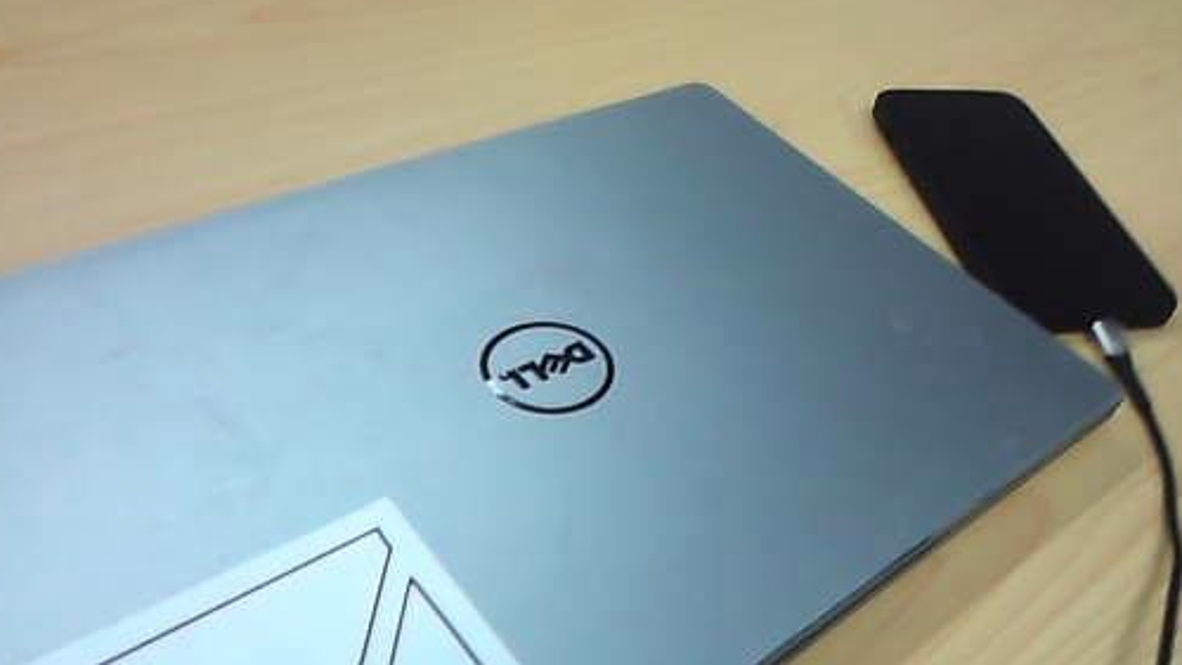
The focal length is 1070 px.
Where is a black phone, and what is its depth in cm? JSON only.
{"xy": [1024, 223], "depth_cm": 45.2}
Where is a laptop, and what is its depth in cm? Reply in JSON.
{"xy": [568, 410], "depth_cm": 31.5}
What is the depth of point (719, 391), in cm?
33.3
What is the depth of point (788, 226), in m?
0.41
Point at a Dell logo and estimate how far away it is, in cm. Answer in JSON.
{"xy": [542, 365], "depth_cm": 32.6}
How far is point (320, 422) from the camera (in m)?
0.29
